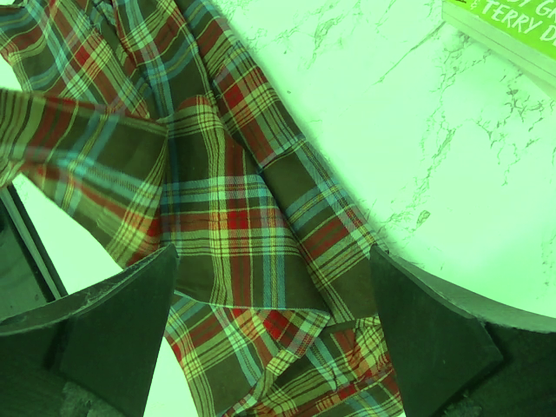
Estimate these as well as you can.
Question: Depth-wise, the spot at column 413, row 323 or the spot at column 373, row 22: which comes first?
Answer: spot at column 413, row 323

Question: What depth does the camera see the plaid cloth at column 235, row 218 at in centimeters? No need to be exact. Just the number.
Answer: 30

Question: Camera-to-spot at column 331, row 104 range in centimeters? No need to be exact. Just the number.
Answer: 30

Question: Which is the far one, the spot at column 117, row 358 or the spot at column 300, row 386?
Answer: spot at column 300, row 386

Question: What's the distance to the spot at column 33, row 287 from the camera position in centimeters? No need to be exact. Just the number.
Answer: 45

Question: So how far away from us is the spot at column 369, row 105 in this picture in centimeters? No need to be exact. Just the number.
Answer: 29

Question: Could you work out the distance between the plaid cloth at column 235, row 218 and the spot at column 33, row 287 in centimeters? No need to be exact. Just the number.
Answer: 35

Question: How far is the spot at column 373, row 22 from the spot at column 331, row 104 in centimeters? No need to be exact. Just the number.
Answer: 8

